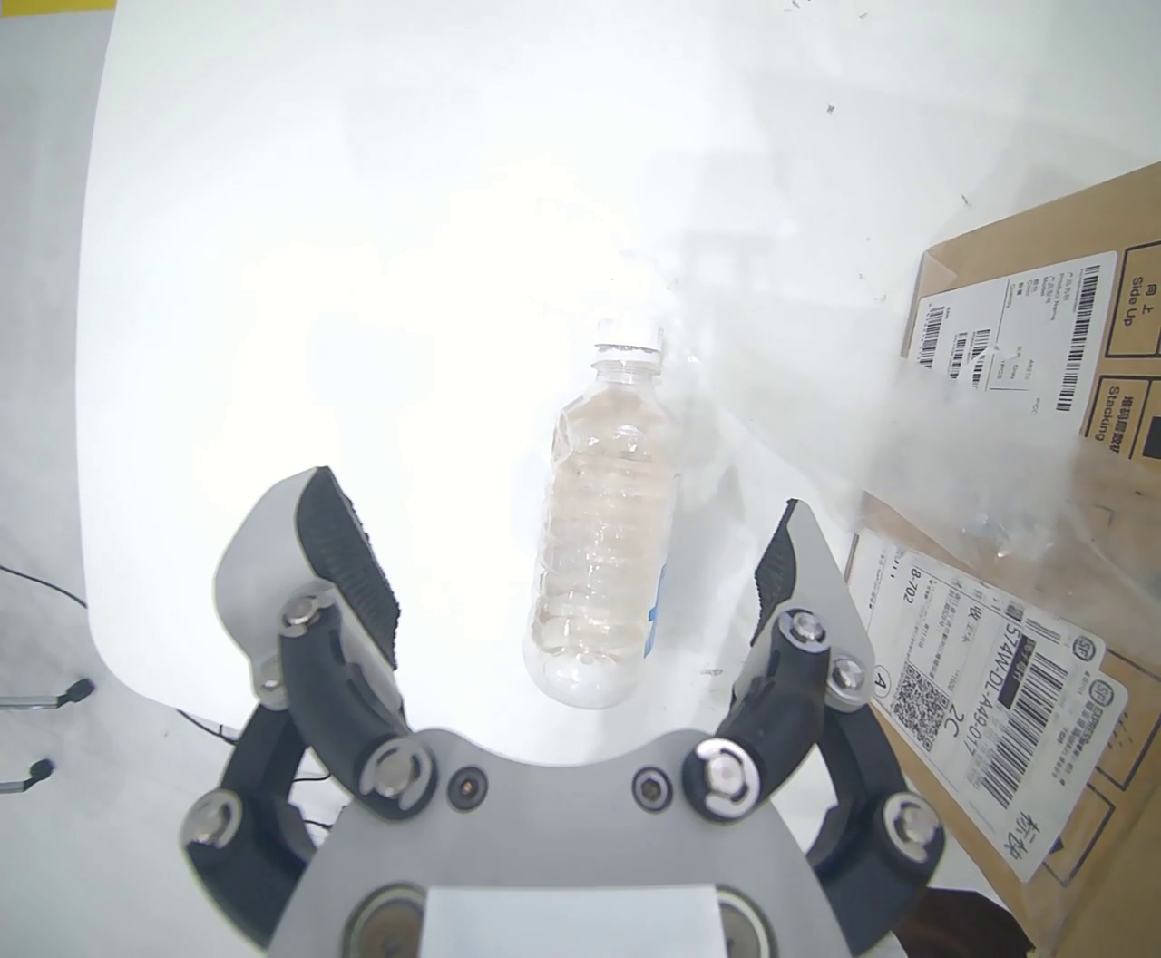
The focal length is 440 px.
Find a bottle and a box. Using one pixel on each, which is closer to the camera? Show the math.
Bottle: pixel (614, 444), depth ≈ 17.9 cm
Box: pixel (1018, 683), depth ≈ 13.4 cm
Compare the depths: 13.4 < 17.9
Closer to the camera: box
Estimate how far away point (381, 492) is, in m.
0.255
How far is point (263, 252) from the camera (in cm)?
22.7
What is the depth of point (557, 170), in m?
0.209
